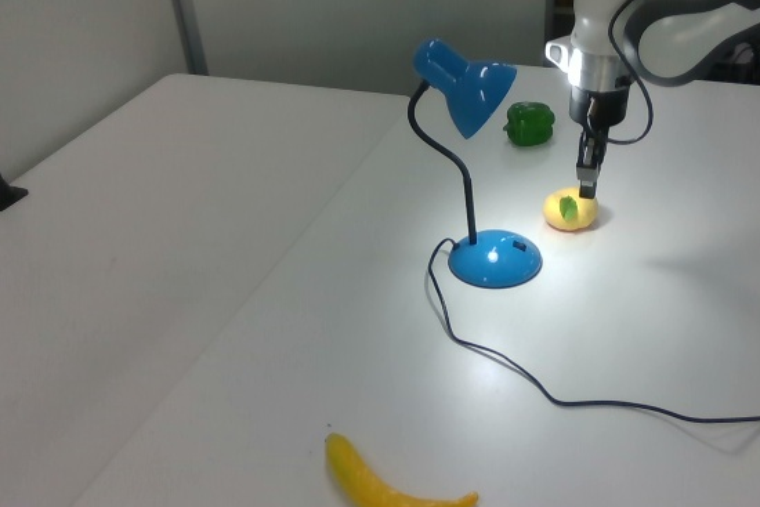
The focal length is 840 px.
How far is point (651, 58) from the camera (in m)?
0.91
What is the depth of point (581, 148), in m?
1.13
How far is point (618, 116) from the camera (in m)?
1.08
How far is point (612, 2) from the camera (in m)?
0.97
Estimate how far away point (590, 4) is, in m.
0.99
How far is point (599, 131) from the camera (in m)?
1.09
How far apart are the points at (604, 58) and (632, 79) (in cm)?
5.6
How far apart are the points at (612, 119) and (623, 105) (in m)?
0.02
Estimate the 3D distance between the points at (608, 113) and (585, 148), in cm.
5.6
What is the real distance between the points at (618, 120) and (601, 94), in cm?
4.0
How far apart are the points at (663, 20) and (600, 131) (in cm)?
22.2
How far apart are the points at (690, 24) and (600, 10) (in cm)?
13.5
